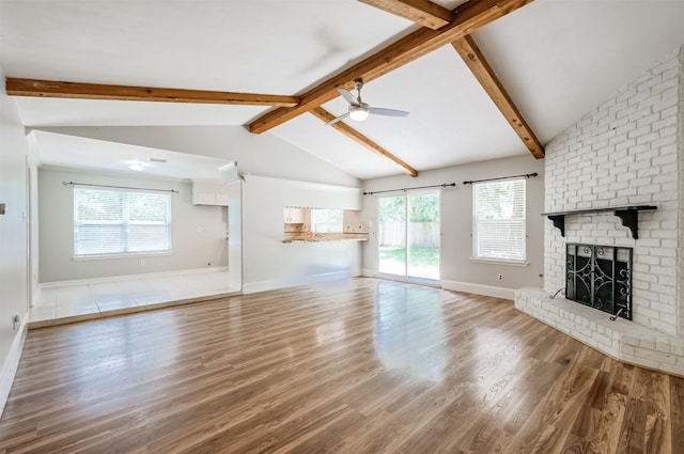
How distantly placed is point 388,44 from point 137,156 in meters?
4.47

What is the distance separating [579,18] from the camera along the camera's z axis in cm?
262

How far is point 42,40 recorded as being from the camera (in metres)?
2.24

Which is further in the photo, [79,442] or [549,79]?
[549,79]

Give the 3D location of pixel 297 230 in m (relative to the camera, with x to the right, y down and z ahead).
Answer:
(-0.97, 0.07, 6.98)

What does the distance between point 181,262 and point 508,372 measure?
750 centimetres

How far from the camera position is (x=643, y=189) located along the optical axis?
3.23 m

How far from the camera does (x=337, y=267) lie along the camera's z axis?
761 centimetres

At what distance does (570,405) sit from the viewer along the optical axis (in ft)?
7.41

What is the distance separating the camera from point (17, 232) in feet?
10.3

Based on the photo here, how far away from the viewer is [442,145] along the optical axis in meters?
5.52

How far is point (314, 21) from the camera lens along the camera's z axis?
8.64 ft

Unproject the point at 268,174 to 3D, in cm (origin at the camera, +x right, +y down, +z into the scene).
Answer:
(-144, -103, 628)

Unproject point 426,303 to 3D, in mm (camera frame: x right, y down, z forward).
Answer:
(1376, 1247, 5152)

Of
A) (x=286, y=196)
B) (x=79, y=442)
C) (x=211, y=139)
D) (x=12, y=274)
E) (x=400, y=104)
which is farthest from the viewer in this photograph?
(x=286, y=196)

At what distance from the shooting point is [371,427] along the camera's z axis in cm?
201

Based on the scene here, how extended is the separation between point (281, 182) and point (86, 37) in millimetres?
4252

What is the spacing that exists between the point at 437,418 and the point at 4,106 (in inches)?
164

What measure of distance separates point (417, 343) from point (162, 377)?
2431 millimetres

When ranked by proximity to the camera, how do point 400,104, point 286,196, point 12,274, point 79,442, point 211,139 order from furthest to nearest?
1. point 286,196
2. point 211,139
3. point 400,104
4. point 12,274
5. point 79,442

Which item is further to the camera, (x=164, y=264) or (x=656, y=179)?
(x=164, y=264)

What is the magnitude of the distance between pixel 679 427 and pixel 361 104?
347 centimetres
